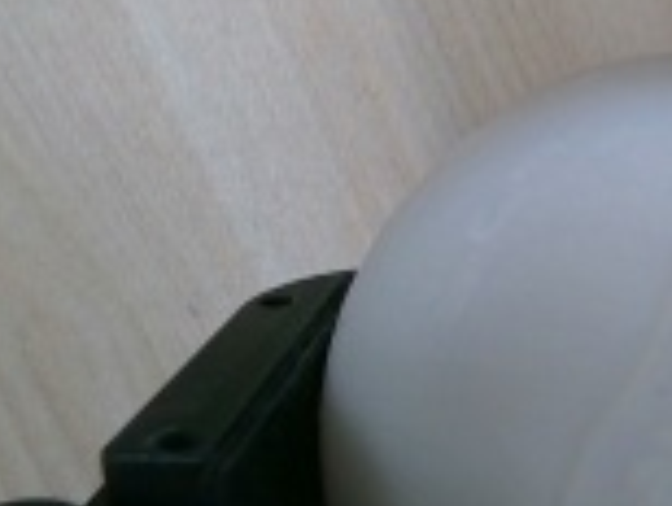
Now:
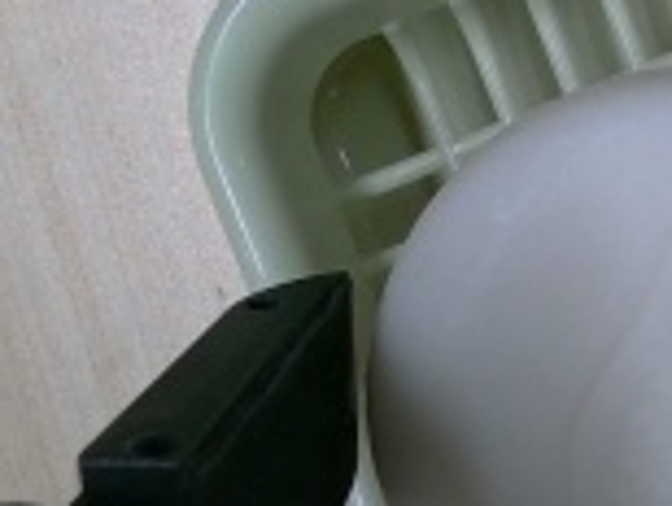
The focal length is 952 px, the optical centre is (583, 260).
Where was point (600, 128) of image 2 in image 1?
moved
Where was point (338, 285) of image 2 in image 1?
on the gripper
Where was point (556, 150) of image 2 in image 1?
moved
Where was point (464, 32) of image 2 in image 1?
out of view
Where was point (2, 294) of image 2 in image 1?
out of view
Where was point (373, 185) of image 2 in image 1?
out of view
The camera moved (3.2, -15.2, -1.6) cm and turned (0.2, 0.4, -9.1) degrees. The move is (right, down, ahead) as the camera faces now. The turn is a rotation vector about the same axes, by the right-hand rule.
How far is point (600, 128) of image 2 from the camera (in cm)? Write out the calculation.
Same point in image 1: it moved, so can't triangulate
Depth by eye ≈ 7.1 cm
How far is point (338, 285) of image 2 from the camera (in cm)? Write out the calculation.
Same point in image 1: it moves with the camera, so can't triangulate
Depth by eye ≈ 9.6 cm
